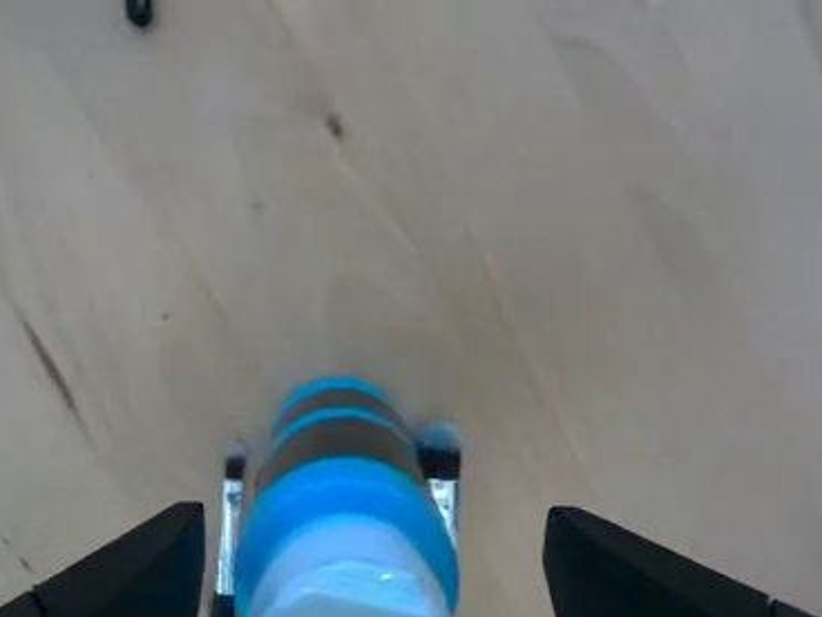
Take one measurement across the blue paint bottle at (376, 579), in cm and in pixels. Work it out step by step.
Actual size ≈ 3.3 cm
Opposite edges: (233, 585), (459, 577)
Size in pixels = √((459 − 233)² + (585 − 577)²) = 226 px
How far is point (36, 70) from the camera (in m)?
0.161
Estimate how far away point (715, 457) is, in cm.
17.8
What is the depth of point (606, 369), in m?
0.174
